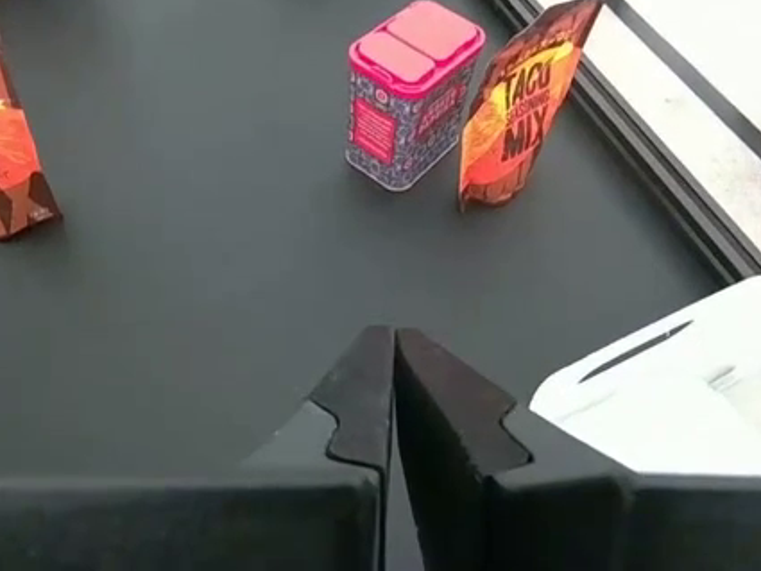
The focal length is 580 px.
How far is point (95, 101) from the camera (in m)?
0.384
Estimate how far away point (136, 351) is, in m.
0.291
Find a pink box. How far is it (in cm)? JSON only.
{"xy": [414, 58], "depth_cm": 28.7}
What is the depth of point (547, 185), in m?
0.351
